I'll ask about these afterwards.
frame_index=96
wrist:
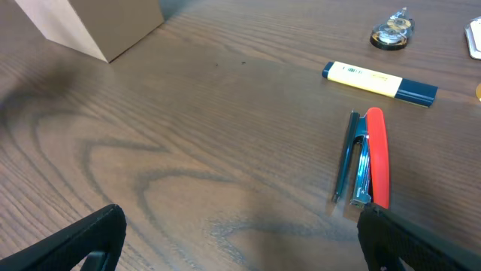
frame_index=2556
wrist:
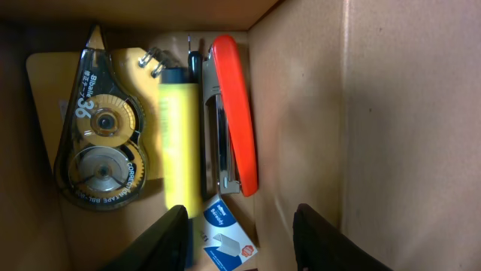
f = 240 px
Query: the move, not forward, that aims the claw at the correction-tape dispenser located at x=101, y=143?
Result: Along its own axes, the gripper should go toward the correction-tape dispenser located at x=101, y=143 by 0.073 m to the left and 0.013 m up.
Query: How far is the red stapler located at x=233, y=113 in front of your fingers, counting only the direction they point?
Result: The along-axis distance from the fingertips to the red stapler located at x=233, y=113 works out to 0.071 m.
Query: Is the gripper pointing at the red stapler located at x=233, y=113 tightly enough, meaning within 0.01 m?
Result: No.
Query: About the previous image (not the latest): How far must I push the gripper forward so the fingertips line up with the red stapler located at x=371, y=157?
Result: Along the tool axis, the red stapler located at x=371, y=157 sits beyond the tool tip by 0.109 m.
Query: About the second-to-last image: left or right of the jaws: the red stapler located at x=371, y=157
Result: To center on the red stapler located at x=371, y=157, the arm must translate right.
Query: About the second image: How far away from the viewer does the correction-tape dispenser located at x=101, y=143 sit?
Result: From where the picture was taken, the correction-tape dispenser located at x=101, y=143 is about 0.130 m away.
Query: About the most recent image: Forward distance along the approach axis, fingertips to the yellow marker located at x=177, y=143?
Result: The gripper's remaining advance to be level with the yellow marker located at x=177, y=143 is 0.054 m.
